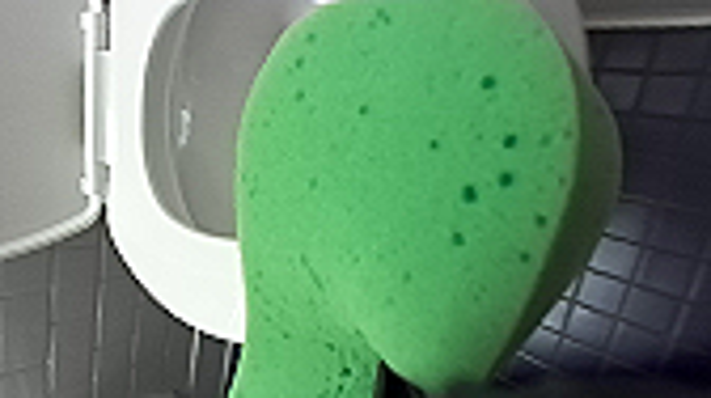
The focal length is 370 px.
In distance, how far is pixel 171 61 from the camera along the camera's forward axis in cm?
41.1

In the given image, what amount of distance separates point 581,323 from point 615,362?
0.058 m

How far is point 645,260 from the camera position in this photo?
0.462 metres

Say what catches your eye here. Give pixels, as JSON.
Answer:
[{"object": "open bowl", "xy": [196, 129]}, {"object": "bright green sponge", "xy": [425, 201]}]

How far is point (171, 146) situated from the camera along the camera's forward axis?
0.435 meters

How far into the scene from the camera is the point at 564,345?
52.0 cm

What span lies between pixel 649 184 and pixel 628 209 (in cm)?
3.8

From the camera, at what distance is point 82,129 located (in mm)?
438

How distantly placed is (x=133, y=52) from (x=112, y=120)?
0.276 ft

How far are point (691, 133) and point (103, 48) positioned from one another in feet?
2.280

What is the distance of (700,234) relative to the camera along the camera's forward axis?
43.1cm

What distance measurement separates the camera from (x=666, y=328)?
453 millimetres

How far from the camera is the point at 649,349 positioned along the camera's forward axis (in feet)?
1.521

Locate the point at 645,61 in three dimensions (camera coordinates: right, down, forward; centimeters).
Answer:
(37.4, -17.6, 45.7)

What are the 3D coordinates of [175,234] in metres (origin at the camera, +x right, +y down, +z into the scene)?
(-0.173, 0.033, 0.377)
